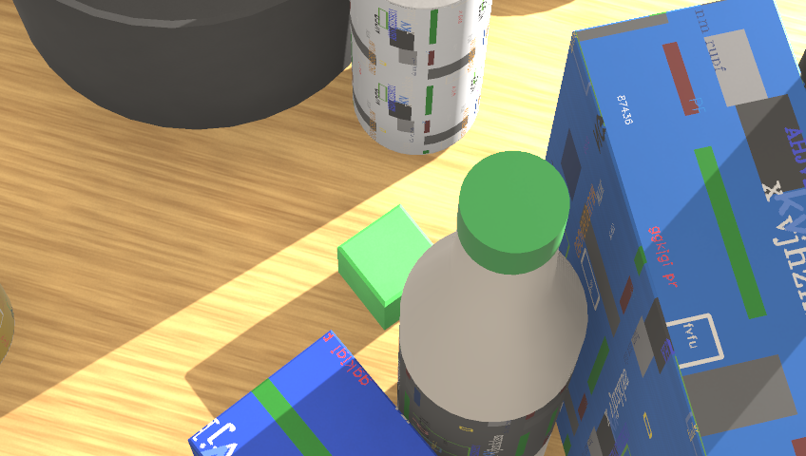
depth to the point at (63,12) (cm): 66.1
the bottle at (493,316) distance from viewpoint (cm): 52.1
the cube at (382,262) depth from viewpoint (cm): 68.5
